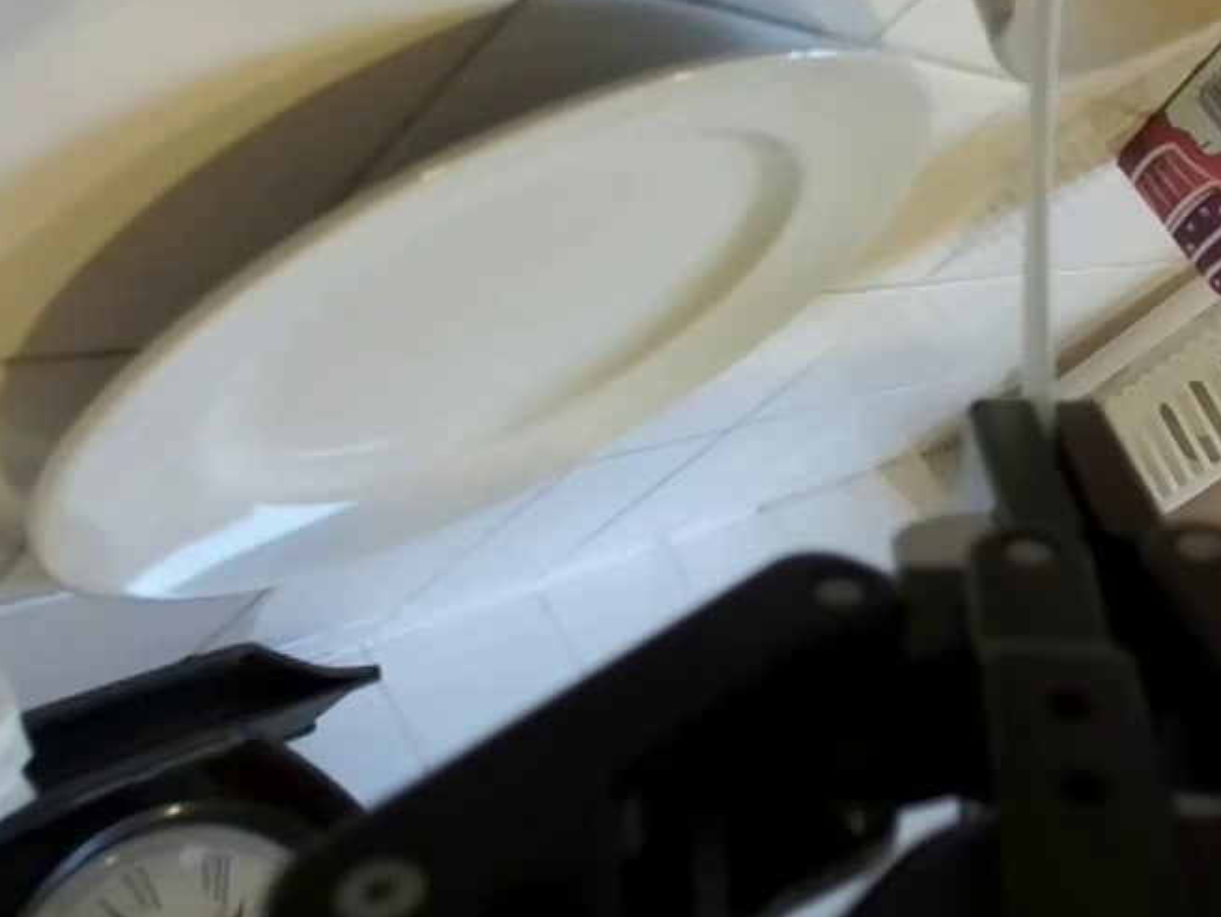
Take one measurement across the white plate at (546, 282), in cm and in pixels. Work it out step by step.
True span ≈ 20.0 cm
Opposite edges: (35, 546), (923, 101)
Apparent span = √((923 - 35)² + (546 - 101)²) = 993 px
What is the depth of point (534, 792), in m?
0.094
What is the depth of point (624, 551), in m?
0.746
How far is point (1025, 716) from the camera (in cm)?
9.6
